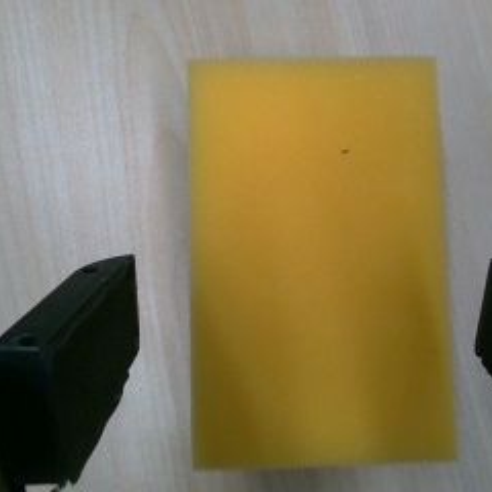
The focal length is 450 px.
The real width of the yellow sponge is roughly 7 centimetres.
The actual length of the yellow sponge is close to 11 centimetres.
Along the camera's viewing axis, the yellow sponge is 12 centimetres out.
